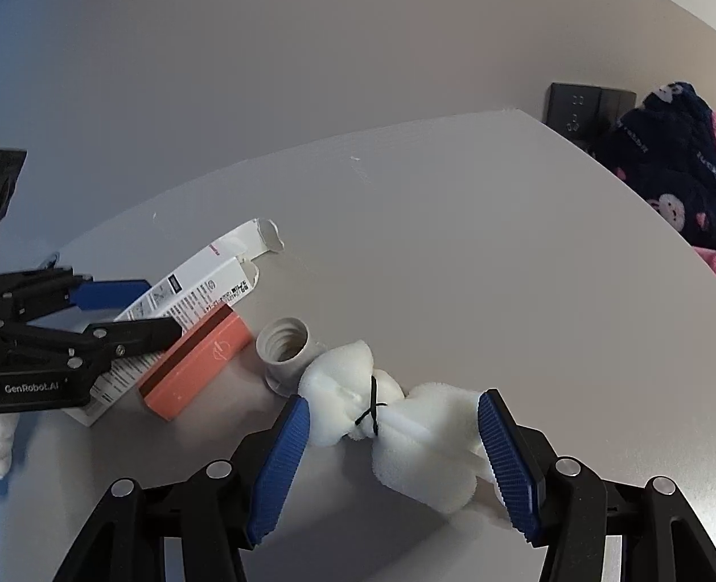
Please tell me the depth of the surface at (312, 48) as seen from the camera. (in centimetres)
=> 25.5 centimetres
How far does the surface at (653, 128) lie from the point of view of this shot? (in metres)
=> 0.269 metres
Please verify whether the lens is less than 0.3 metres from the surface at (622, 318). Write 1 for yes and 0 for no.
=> 1
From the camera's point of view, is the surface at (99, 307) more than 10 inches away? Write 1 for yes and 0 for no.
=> 0
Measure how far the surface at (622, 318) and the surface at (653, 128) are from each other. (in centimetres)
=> 31.6 centimetres
